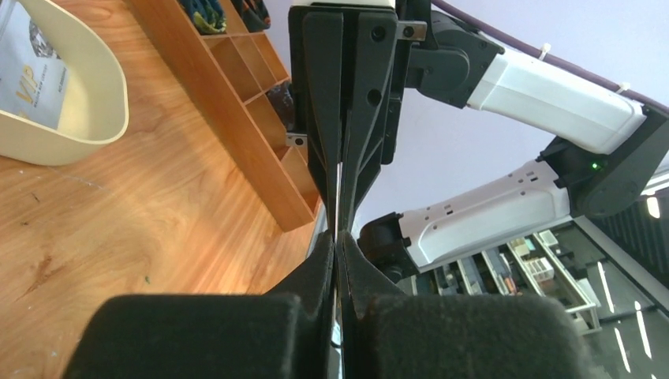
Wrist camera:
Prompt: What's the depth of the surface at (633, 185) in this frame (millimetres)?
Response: roughly 352 mm

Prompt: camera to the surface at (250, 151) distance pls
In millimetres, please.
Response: roughly 423 mm

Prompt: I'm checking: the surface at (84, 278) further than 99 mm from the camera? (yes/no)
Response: yes

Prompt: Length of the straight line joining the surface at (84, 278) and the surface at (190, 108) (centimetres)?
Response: roughly 23.5 cm

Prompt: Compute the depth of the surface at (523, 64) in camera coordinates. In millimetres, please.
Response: roughly 285 mm

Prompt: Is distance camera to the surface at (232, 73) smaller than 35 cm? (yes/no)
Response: no

